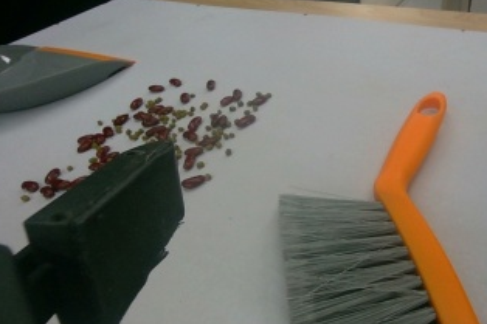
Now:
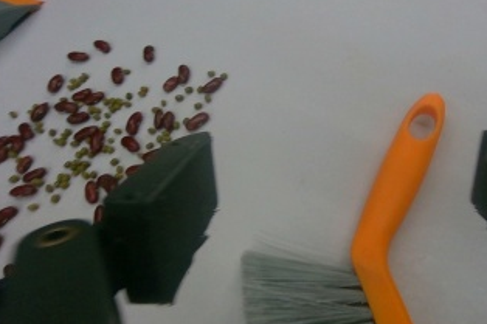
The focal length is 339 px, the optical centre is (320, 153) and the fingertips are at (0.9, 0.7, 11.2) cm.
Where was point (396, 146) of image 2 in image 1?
[409, 120]
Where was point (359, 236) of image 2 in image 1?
[381, 175]
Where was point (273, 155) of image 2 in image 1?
[306, 139]
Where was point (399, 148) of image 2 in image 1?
[411, 121]
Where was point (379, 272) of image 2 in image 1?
[401, 198]
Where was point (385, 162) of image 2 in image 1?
[400, 132]
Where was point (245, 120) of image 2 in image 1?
[284, 119]
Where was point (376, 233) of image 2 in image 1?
[396, 173]
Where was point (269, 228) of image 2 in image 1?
[301, 183]
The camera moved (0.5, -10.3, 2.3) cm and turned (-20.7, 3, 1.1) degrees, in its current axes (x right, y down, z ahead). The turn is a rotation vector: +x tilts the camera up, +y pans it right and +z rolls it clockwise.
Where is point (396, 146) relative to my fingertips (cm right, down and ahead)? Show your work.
Match in image 1: (409, 120)
Lens distortion: small
Corrected for the turn = (409, 120) rotated by (20.7, -3, -1.1) degrees = (397, -15)
Parallax in y = -15 - 146 = -161 px
Pixels from centre = -15 - 153 = -168 px
Depth = (focal length * move down - pixels from centre * move ahead) / parallax = (339 * (-10.3) - (-168) * 2.3) / (-161) = (-3491.7 - (-386.4)) / (-161) = -3105.3 / (-161) = 19.3 cm
Right of the camera = (x - centre x) * depth / focal length = (396 - 320) * 19.3 / 339 = 4.3 cm
Down from the camera = (y - centre y) * depth / focal length = (146 - 153) * 19.3 / 339 = -0.4 cm
From the fingertips = (right, down, depth) - fingertips = (4.3, -0.4, 19.3) - (0.9, 0.7, 11.2) = (3.4, -1.1, 8.1) cm
Would the fingertips close on that exact spot? no
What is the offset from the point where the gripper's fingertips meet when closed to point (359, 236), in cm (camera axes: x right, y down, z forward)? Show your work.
Match in image 1: (381, 175)
Lens distortion: small
Corrected for the turn = (381, 175) rotated by (20.7, -3, -1.1) degrees = (364, 49)
Parallax in y = 49 - 236 = -187 px
Pixels from centre = 49 - 153 = -104 px
Depth = (focal length * move down - pixels from centre * move ahead) / parallax = (339 * (-10.3) - (-104) * 2.3) / (-187) = (-3491.7 - (-239.2)) / (-187) = -3252.5 / (-187) = 17.4 cm
Right of the camera = (x - centre x) * depth / focal length = (359 - 320) * 17.4 / 339 = 2.0 cm
Down from the camera = (y - centre y) * depth / focal length = (236 - 153) * 17.4 / 339 = 4.3 cm
From the fingertips = (right, down, depth) - fingertips = (2.0, 4.3, 17.4) - (0.9, 0.7, 11.2) = (1.1, 3.6, 6.2) cm
Would the fingertips close on that exact spot? no
